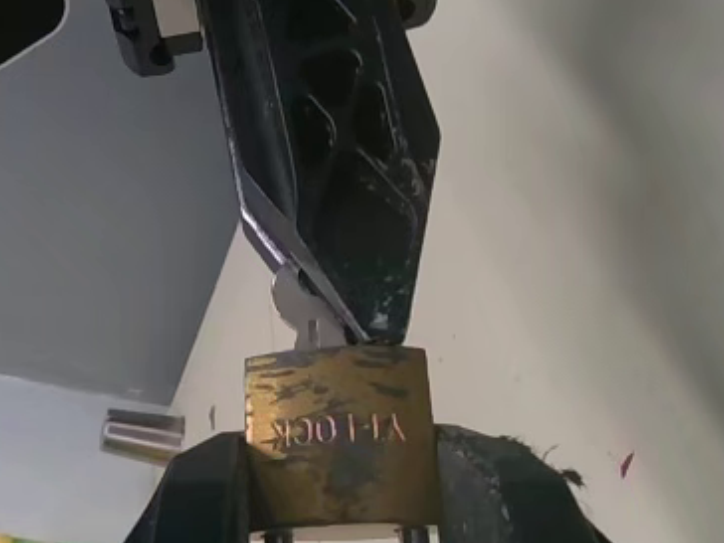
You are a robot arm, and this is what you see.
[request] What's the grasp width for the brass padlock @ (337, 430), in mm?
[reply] 23 mm.
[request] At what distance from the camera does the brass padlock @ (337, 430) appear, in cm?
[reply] 9.6 cm.
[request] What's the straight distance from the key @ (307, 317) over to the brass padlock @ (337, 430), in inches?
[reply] 0.9 in.
